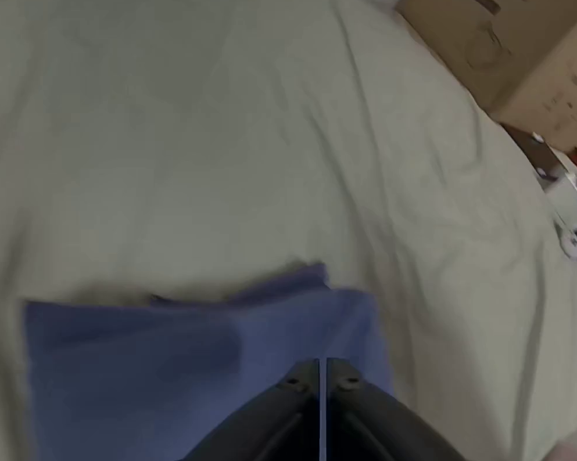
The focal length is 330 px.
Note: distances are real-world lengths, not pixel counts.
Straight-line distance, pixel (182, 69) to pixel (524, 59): 69.0 cm.
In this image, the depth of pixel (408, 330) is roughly 25.3 cm.
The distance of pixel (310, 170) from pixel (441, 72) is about 57.9 cm.
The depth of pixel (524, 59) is 53.4 cm.
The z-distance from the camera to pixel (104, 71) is 30.2 cm.
